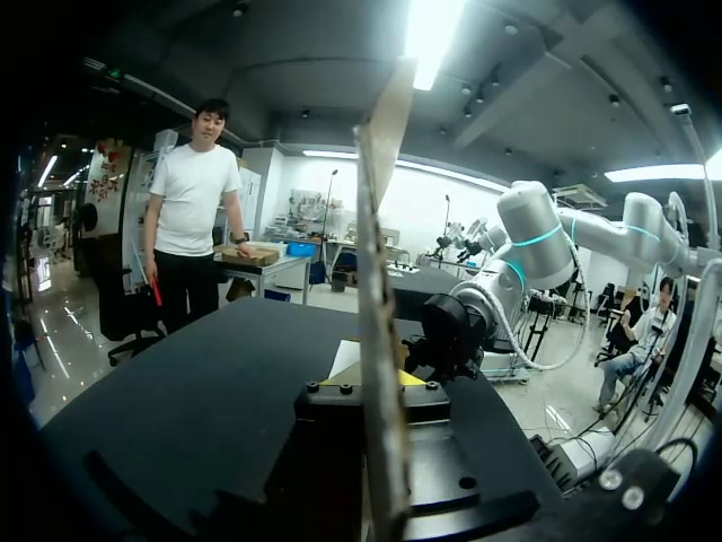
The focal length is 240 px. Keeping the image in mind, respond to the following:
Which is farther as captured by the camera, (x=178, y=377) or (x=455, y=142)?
(x=455, y=142)

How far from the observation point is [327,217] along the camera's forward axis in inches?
181.78

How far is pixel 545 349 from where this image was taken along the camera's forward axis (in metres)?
2.295

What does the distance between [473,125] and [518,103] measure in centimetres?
101.9

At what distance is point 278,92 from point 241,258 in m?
3.476

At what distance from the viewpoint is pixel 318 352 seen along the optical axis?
1.566ft

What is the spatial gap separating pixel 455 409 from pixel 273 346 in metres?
0.380

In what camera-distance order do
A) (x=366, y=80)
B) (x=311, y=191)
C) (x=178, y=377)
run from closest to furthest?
(x=178, y=377), (x=366, y=80), (x=311, y=191)

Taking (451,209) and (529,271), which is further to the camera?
(451,209)

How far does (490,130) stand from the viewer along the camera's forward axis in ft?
10.781

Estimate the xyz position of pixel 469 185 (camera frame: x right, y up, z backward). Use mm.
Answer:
(2165, 2067, -4646)

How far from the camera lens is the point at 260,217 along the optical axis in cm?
391.4

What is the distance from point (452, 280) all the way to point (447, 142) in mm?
3613

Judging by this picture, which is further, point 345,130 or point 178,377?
point 345,130

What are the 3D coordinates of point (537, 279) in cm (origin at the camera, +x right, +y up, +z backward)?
(29.1, 0.0, -34.5)

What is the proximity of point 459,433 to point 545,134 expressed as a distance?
4.565 meters

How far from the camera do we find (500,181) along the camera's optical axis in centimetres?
410.1

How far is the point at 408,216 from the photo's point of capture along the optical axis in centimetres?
469.1

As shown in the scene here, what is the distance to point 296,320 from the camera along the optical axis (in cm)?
62.2

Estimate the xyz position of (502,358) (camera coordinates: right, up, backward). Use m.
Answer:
(0.974, -0.588, -1.510)

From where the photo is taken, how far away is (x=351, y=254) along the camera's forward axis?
14.037 ft

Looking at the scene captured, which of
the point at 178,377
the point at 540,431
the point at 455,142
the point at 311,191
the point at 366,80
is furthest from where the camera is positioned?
the point at 311,191

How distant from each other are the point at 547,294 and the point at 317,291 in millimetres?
3084
